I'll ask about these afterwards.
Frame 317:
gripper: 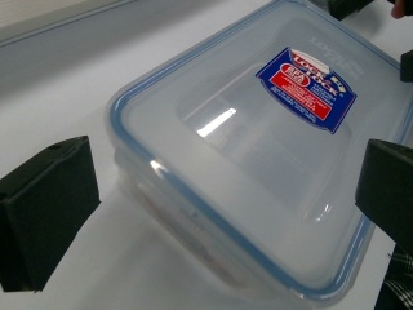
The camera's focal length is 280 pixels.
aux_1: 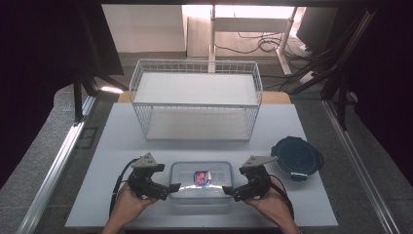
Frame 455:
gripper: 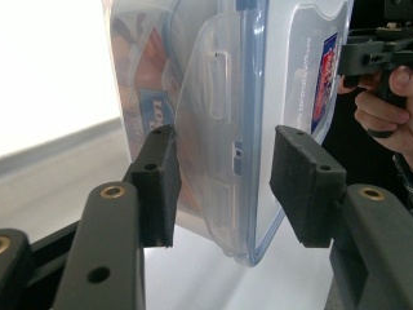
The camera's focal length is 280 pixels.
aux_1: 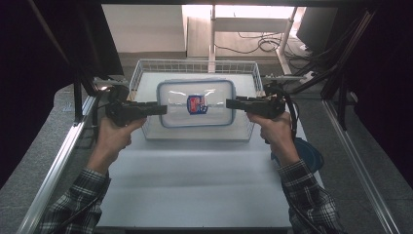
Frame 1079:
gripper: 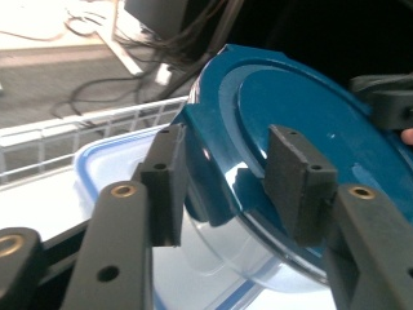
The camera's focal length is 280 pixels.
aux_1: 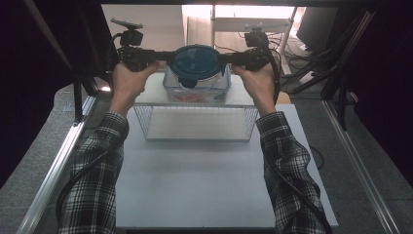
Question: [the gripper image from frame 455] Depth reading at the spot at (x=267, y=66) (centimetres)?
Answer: 11.5 cm

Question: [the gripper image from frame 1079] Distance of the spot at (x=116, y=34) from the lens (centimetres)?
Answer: 192.8 cm

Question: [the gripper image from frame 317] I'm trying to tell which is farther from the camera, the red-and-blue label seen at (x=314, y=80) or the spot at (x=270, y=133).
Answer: the red-and-blue label seen at (x=314, y=80)

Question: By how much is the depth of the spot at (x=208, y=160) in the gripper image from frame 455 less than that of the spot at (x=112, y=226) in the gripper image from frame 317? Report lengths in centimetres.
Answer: 3.0 cm

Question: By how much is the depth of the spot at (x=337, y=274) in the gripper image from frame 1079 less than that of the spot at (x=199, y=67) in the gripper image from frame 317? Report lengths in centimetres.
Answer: 7.0 cm

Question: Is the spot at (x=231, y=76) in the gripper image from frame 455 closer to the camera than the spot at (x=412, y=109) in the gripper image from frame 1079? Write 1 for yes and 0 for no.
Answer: 1

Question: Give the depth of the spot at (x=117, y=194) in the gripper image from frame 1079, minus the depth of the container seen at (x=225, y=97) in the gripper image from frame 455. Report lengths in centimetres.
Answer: -3.3 cm

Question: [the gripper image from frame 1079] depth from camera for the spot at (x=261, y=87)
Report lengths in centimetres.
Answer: 18.1 cm

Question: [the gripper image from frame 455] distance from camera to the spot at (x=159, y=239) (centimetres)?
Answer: 8.9 cm

